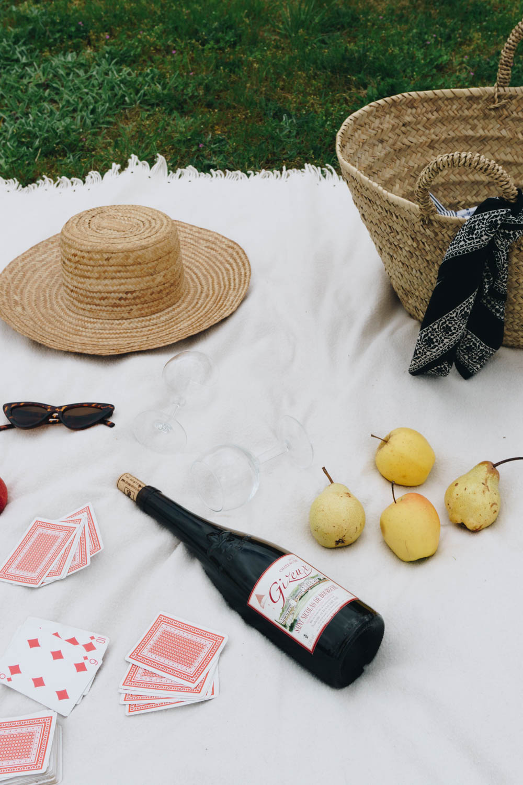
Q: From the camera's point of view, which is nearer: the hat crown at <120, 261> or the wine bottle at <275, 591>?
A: the wine bottle
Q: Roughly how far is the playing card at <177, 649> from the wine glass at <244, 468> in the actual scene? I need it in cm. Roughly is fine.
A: about 19 cm
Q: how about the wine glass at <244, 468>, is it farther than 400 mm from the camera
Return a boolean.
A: true
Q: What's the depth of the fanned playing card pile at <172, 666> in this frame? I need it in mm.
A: about 894 mm
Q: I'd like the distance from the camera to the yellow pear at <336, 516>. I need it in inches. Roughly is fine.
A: about 39 in
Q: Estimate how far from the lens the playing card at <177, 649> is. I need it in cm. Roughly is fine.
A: about 91 cm
